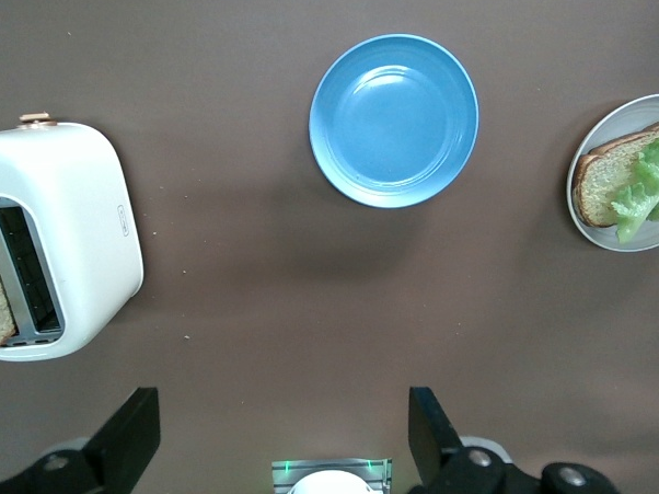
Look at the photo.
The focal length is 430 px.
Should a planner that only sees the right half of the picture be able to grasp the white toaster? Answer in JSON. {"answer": "no"}
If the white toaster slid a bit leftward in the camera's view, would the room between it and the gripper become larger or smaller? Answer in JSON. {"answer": "larger"}
